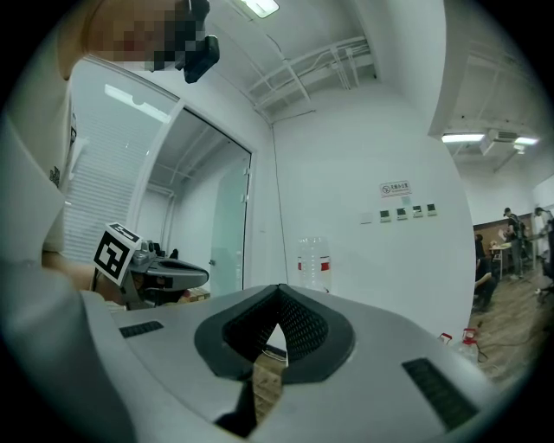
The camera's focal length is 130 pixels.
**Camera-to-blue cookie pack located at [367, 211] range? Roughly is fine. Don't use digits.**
blue cookie pack not visible

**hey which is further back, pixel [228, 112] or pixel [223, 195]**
pixel [223, 195]

